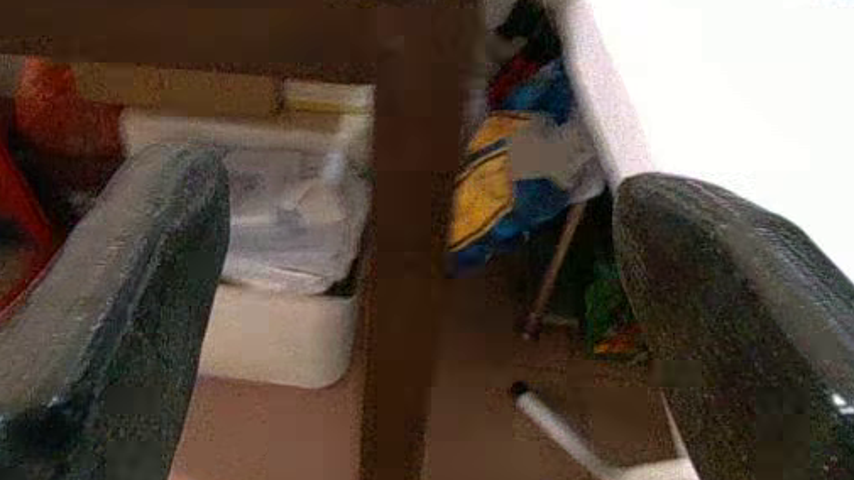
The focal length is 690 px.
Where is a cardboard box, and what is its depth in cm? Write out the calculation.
Position in the image: (158, 88)
Edge pixels: (77, 83), (281, 100)
Size in the image = √((281 - 77)² + (100 - 83)²) = 205 px
True size ≈ 29.6 cm
Depth = focal length · true size / size in the image = 690 · 29.6 / 205 = 99.6 cm
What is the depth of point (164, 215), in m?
0.076
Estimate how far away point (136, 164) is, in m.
0.088
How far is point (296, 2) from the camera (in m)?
0.391
